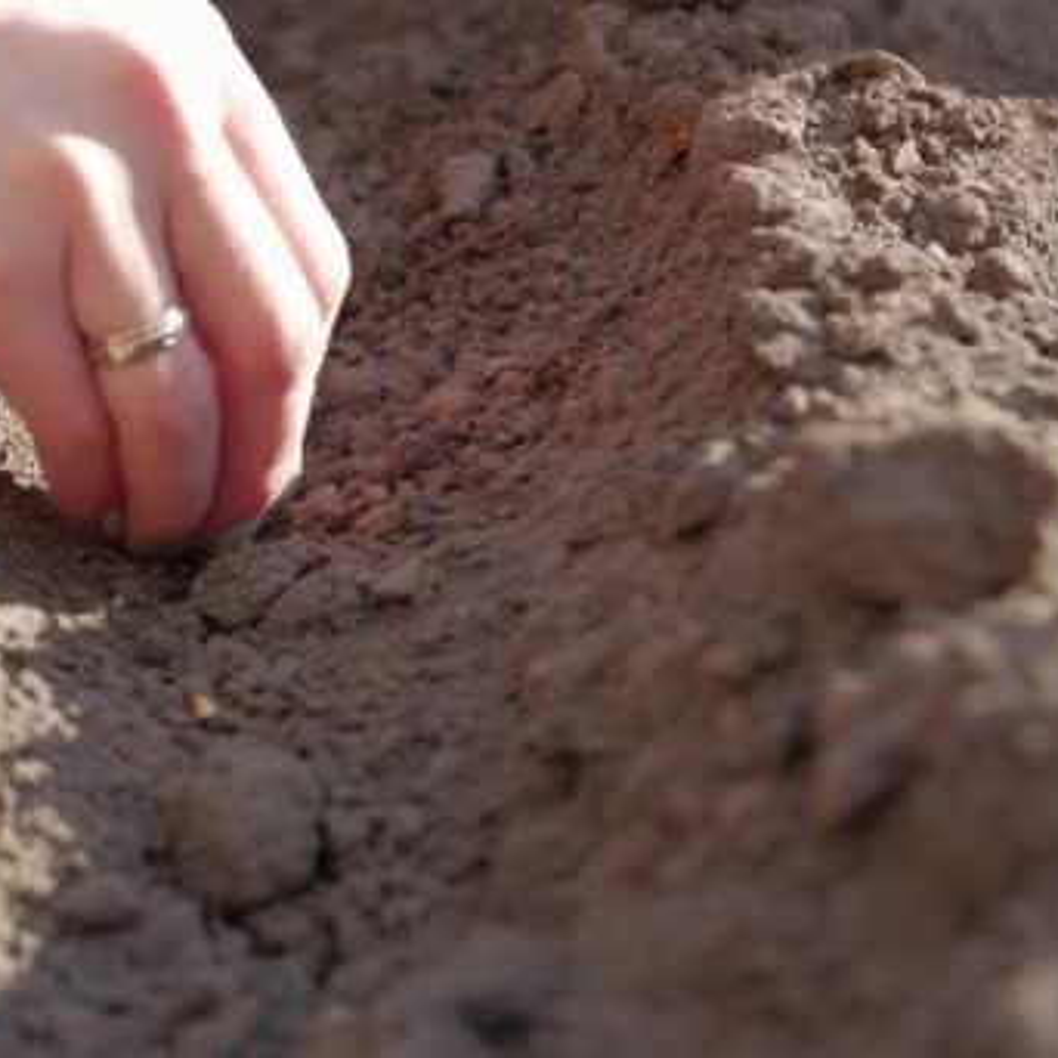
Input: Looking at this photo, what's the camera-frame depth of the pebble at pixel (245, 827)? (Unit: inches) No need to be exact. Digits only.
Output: 16
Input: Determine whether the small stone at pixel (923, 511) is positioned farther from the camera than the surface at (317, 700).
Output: nope
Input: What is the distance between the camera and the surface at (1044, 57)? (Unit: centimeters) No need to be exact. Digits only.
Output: 60
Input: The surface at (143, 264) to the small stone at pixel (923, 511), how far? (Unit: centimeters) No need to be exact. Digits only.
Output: 14
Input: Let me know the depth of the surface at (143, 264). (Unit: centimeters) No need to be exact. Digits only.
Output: 47
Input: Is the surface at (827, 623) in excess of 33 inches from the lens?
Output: nope
